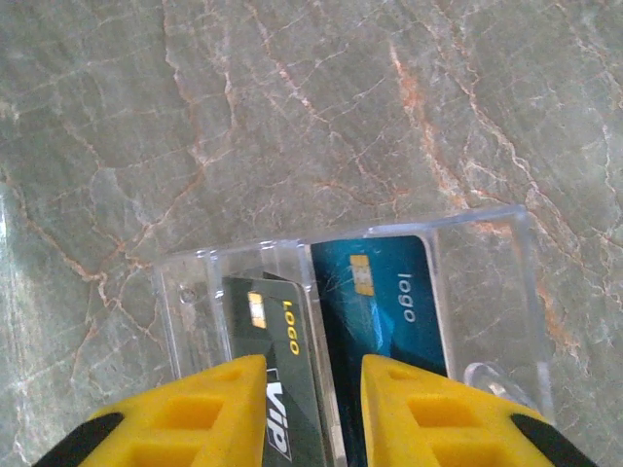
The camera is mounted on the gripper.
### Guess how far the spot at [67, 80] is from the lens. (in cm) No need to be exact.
16 cm

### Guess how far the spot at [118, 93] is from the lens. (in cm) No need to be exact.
16 cm

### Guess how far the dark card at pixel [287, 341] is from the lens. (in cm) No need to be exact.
11 cm

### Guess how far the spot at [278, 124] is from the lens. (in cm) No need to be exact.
17 cm

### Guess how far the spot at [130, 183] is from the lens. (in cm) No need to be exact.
16 cm

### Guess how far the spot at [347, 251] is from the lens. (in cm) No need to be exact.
10 cm

